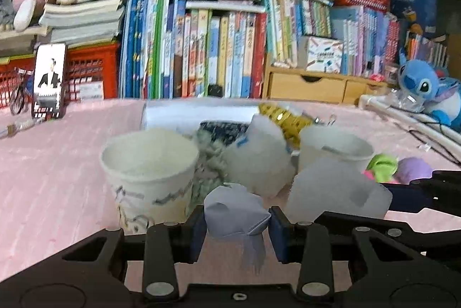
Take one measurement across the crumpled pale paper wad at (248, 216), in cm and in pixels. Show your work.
Physical span: about 3.0 cm
Edges: (227, 240), (263, 200)
Span in the image = sqrt((263 - 227)^2 + (240 - 200)^2) = 54 px
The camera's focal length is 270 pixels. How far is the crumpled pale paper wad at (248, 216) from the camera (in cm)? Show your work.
Distance from the camera = focal length * physical span / span in the image = 270 * 3.0 / 54 = 15.0 cm
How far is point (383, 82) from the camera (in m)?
0.760
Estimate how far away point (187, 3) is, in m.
0.558
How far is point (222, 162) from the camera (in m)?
0.247
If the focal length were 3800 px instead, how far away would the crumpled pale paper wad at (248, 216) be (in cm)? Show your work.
Distance from the camera = focal length * physical span / span in the image = 3800 * 3.0 / 54 = 211.1 cm
